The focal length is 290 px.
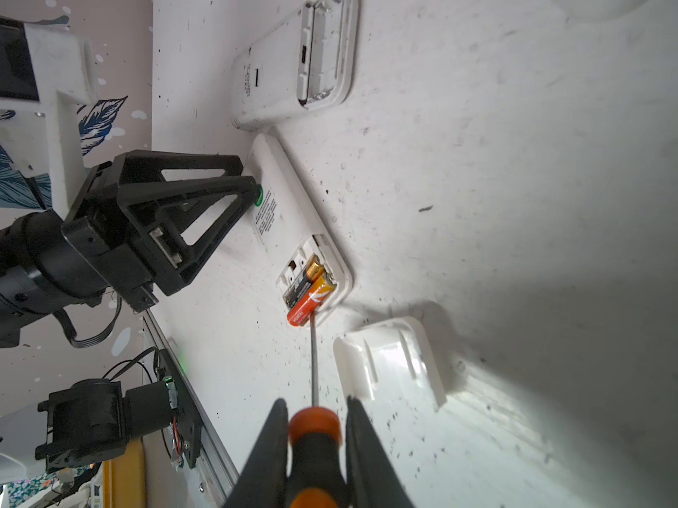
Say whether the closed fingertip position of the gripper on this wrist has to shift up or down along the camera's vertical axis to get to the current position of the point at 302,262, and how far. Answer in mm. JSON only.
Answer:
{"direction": "up", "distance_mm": 45}

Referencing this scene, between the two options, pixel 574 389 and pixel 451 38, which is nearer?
pixel 574 389

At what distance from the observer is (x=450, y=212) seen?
11.7 cm

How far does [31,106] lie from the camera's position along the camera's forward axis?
4.96 inches

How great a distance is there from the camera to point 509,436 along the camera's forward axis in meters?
0.11

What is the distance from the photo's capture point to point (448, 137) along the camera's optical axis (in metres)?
0.12

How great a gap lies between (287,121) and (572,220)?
17.0 cm

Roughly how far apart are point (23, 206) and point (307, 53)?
2.137 ft

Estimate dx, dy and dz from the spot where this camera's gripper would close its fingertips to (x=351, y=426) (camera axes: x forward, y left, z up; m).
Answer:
(-0.020, -0.011, 0.007)

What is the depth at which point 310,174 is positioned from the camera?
18.1 cm

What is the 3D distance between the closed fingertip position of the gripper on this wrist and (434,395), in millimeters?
48

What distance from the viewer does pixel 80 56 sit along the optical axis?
12.8cm

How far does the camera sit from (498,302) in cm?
10.7

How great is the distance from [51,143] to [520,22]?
210 mm

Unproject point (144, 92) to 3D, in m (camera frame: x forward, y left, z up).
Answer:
(0.569, 0.413, 0.321)

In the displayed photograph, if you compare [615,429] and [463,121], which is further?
[463,121]

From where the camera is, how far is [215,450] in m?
0.33

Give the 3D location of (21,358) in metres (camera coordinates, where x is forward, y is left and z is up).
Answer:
(0.519, 0.627, -0.193)

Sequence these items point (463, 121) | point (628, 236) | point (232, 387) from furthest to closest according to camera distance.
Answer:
point (232, 387) → point (463, 121) → point (628, 236)

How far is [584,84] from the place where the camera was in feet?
0.29

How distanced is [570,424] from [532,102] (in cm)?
9.6

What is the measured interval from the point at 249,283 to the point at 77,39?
17.8 cm

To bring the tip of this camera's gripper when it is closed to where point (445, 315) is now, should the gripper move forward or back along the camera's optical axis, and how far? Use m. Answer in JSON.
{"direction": "forward", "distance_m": 0.026}

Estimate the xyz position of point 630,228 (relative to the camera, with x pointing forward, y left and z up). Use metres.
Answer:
(0.083, -0.078, 0.006)

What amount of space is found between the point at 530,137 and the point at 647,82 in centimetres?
2.6

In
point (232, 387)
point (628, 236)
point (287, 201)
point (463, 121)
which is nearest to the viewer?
point (628, 236)

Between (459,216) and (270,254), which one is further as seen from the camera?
(270,254)
